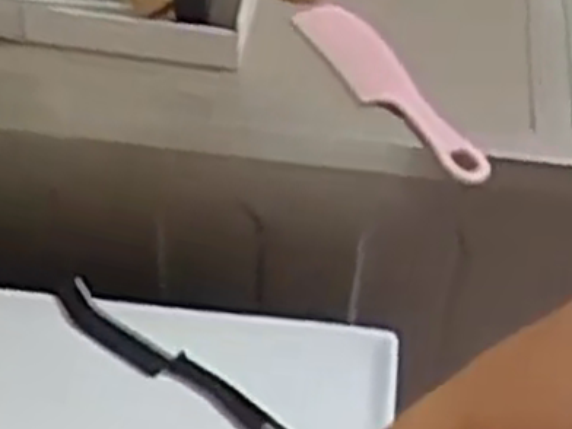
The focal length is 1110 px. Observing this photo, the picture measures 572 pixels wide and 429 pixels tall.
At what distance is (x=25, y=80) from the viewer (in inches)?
32.04

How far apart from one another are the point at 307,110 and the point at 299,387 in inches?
7.66

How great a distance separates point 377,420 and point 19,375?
9.75 inches

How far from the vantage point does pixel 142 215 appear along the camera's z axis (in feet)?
2.703

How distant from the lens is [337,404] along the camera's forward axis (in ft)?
2.490

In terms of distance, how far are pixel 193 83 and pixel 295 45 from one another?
81 millimetres

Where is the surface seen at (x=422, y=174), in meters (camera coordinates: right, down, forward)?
(0.096, -0.028, 0.774)

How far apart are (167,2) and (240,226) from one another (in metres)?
0.170

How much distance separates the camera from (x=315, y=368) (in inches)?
30.43

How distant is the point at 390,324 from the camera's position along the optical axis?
0.815m

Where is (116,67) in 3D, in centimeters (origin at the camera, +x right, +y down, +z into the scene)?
(-12.3, -10.7, 81.7)

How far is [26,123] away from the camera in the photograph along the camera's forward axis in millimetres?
798

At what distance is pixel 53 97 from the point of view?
2.686 feet

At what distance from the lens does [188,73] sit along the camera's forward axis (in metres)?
0.810

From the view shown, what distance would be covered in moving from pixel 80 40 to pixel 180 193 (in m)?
0.131

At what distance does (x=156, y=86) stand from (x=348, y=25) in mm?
151

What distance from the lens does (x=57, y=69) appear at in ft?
2.679

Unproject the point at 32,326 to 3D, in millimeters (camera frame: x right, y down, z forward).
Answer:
(-179, 79, 796)
